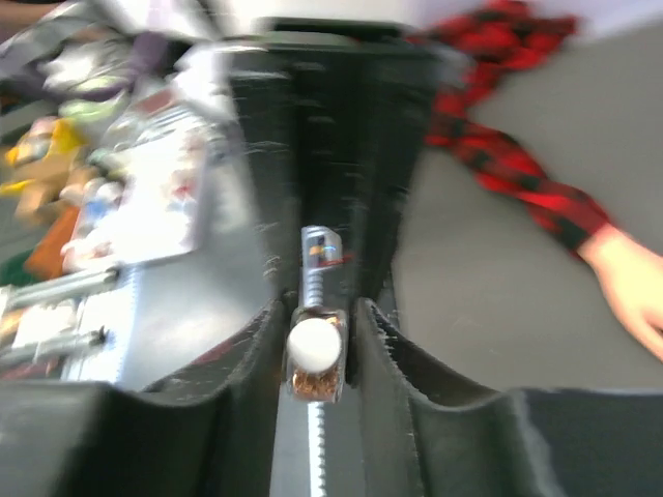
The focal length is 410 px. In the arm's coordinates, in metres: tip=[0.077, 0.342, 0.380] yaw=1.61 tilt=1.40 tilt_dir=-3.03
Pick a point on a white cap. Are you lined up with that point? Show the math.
White cap: at (314, 341)
Where the gripper would land if lowered vertically: (324, 310)
Gap right in the image ≈ 0.006 m (measured parallel to the ground, though from here the point appears left of the landing spot)
Gap up in the image ≈ -0.019 m
Image right, in the arm's axes = (cos(yaw), sin(yaw)) = (cos(1.61), sin(1.61)) = (-0.039, 0.999)
Image up, in the arm's axes = (-sin(yaw), cos(yaw)) = (-0.999, -0.039)
Move = gap right · image right + gap up · image up = 0.006 · (-0.039, 0.999) + (-0.019) · (-0.999, -0.039) = (0.019, 0.007) m
Goal = tip + move = (0.077, 0.342) + (0.019, 0.007) = (0.096, 0.349) m
Distance to move = √(0.019² + 0.007²) = 0.02025 m
Lined up (within 0.02 m)? 0.02025 ≥ 0.02, so no
